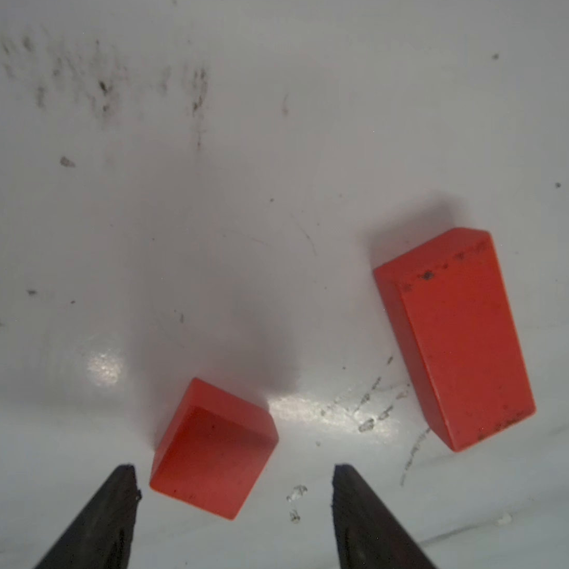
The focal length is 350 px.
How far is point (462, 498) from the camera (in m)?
0.135
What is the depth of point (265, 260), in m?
0.107
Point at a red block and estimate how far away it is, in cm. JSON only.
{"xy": [440, 284], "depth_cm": 9.8}
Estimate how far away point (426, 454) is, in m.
0.129
